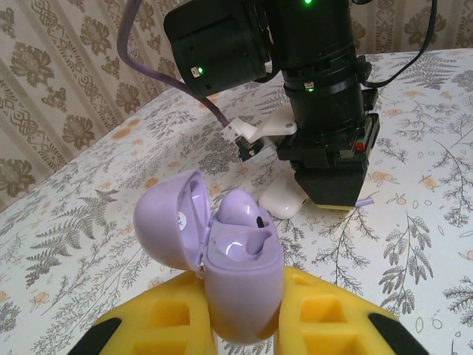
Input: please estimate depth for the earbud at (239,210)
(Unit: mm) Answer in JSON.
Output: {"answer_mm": 89}
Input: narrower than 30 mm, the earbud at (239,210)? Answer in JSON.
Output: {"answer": true}
